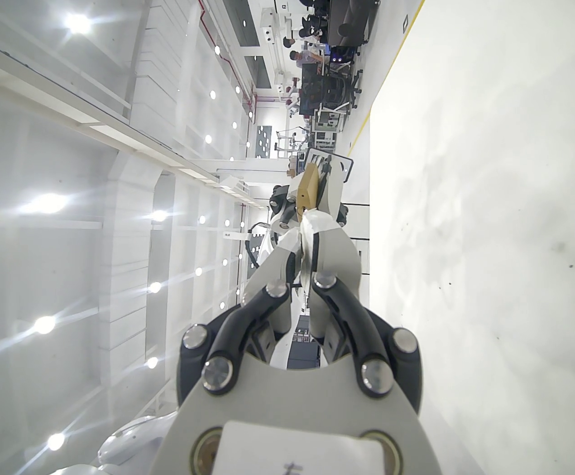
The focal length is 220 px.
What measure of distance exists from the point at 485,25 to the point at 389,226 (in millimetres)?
336

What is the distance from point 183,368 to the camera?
67mm

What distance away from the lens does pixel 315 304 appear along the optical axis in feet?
0.293

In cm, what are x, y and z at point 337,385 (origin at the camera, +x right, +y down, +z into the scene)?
(1.4, 4.0, 6.0)

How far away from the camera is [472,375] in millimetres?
219

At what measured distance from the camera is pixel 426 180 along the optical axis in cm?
30.8

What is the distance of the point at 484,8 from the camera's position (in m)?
0.171

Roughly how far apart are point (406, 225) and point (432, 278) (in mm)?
112

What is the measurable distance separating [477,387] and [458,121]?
28.9 centimetres

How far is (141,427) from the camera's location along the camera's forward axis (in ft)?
1.394

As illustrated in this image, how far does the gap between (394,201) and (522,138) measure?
27.4 cm

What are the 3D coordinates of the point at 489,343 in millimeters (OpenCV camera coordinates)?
(193, 102, 198)

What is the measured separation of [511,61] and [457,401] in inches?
13.79

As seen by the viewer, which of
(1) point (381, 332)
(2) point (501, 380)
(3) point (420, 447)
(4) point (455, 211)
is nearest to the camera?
(3) point (420, 447)

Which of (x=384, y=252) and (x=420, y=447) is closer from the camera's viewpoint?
(x=420, y=447)

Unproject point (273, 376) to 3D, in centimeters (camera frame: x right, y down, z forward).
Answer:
(-0.4, 3.9, 6.2)

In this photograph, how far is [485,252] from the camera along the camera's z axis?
7.95 inches

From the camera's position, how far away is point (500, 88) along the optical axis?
171 millimetres

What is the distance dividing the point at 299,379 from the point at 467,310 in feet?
0.848

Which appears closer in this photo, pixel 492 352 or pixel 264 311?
pixel 264 311

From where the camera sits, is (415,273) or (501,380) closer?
(501,380)

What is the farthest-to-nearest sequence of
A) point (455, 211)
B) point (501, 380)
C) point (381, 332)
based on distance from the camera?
point (455, 211)
point (501, 380)
point (381, 332)

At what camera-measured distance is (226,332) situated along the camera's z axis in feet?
0.234
